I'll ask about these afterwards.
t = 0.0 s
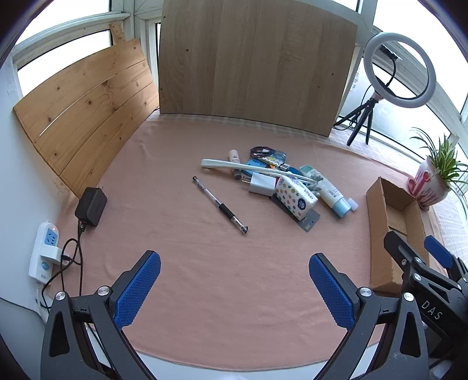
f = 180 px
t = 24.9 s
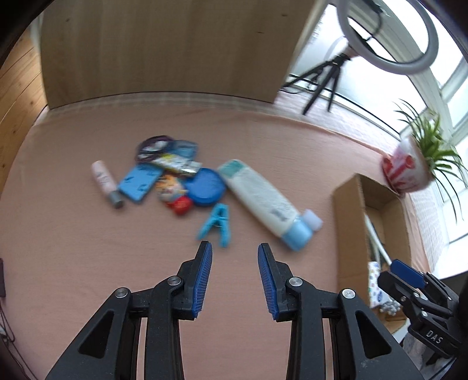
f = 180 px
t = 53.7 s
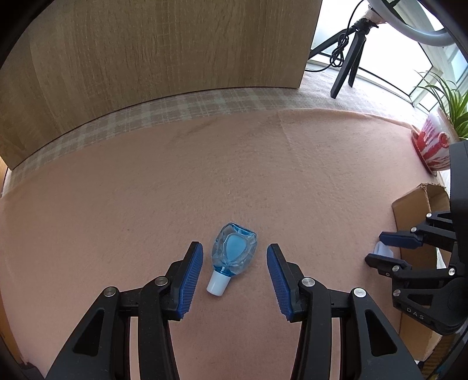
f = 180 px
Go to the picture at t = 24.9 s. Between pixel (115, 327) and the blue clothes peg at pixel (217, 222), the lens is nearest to pixel (115, 327).
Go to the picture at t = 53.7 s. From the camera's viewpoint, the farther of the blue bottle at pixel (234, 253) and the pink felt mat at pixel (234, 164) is the pink felt mat.
